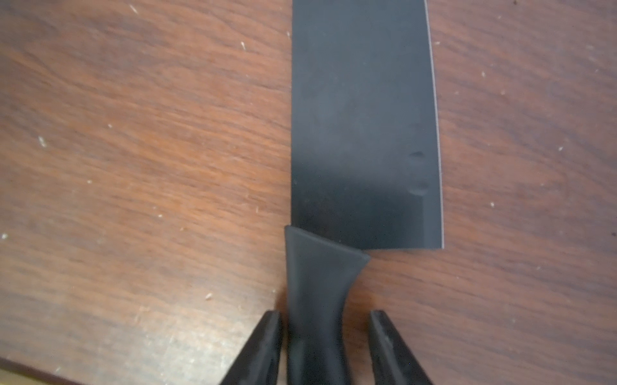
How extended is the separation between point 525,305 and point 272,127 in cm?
13.9

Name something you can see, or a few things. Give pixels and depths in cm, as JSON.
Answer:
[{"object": "blade", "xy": [364, 133], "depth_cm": 10.0}]

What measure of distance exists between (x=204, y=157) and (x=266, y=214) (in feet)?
0.127

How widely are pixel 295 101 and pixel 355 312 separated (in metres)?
0.092

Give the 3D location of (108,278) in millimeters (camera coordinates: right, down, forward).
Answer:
(-91, 35, 95)

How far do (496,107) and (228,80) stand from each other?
0.131 m

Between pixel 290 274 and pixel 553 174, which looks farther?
pixel 553 174

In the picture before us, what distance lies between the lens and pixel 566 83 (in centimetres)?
10.8

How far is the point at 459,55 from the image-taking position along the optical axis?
0.108m

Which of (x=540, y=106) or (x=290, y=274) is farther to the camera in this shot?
(x=540, y=106)

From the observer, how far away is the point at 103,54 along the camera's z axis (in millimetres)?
104

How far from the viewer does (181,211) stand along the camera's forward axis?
98 millimetres

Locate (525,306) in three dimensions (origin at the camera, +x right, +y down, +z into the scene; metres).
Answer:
(0.096, 0.048, 0.098)

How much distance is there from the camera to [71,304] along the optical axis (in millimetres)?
94

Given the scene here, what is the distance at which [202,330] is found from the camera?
0.092 m

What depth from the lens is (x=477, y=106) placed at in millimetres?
106

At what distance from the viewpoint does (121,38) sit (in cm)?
10.5
